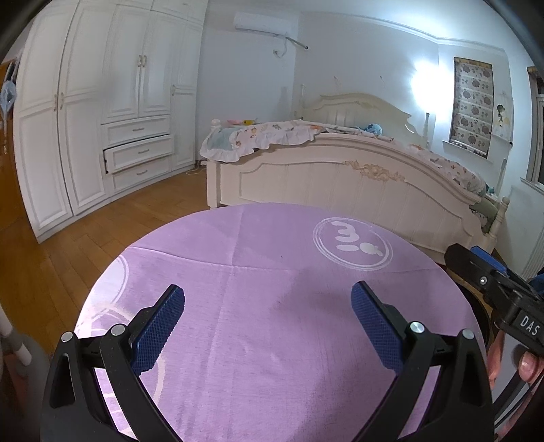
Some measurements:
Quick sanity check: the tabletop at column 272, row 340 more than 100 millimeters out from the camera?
yes
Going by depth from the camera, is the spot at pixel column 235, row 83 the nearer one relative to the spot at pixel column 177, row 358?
no
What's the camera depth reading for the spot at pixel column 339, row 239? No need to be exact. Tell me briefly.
365 millimeters or so.
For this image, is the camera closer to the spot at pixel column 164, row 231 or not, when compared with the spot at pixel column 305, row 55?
yes
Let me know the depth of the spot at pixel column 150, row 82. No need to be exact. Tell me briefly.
That's 1530 millimeters.
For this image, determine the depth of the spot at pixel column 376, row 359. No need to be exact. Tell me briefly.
Roughly 168 millimeters from the viewpoint.
